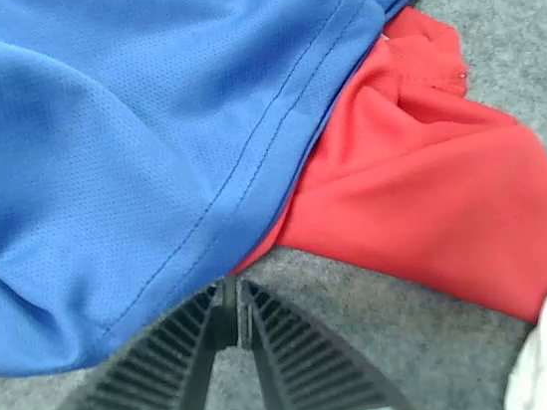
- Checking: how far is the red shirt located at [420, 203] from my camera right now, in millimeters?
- I'd say 139 mm.
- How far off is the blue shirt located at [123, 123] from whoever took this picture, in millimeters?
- Maybe 134 mm.
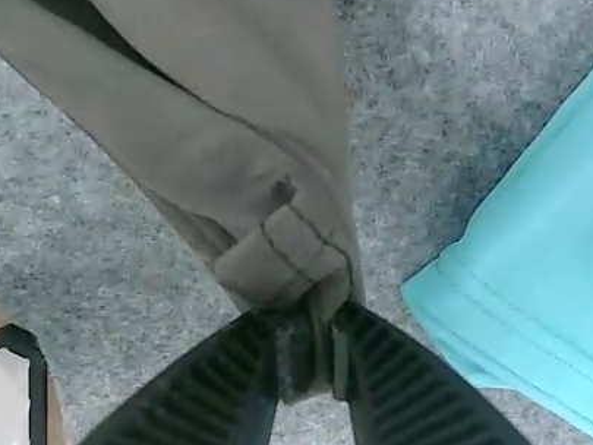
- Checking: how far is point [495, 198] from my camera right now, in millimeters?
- I'd say 201 mm.
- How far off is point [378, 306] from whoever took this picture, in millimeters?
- Maybe 238 mm.
